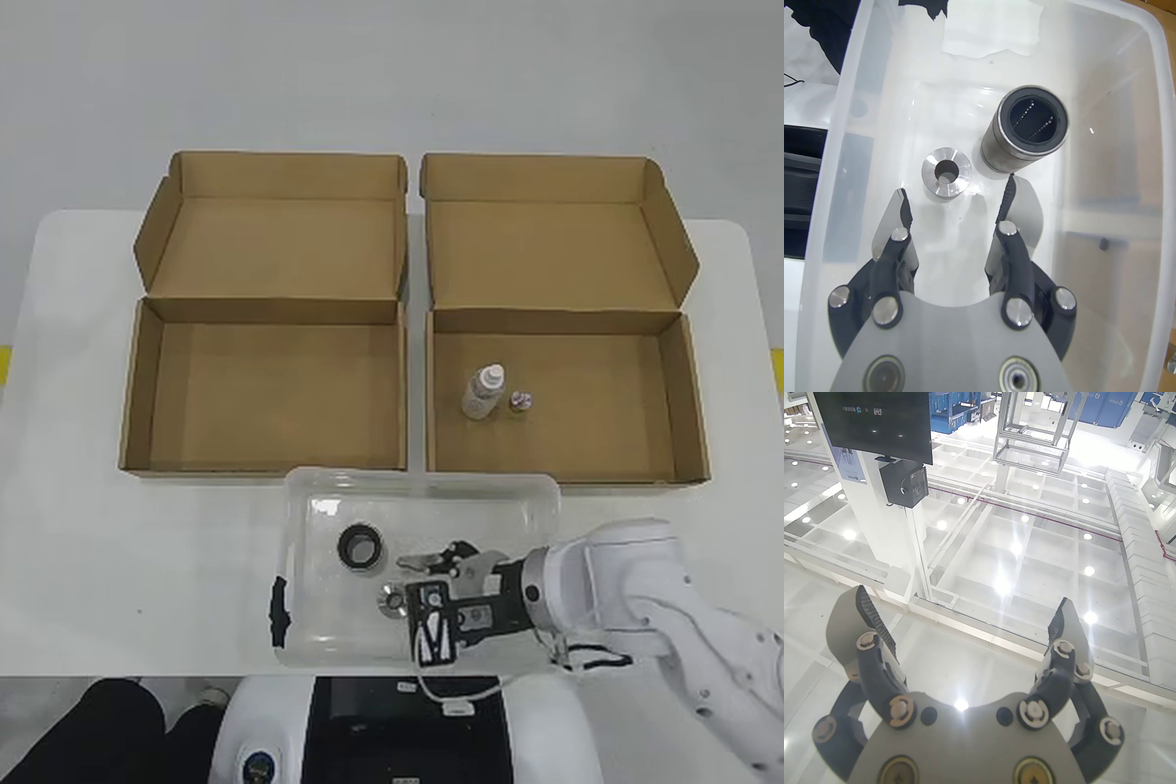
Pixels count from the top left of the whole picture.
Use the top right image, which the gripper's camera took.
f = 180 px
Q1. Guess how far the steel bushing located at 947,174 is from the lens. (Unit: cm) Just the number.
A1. 14.2

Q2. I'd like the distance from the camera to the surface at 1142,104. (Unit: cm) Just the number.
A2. 11.9

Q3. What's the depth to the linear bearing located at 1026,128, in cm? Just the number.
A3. 15.4

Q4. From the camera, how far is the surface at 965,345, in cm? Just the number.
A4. 5.1

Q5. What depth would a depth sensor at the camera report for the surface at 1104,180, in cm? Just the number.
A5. 14.6

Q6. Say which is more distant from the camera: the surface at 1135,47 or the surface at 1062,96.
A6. surface at 1062,96

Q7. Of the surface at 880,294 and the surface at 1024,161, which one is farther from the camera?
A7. surface at 1024,161

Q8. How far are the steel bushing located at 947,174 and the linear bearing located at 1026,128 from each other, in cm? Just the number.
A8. 7.8

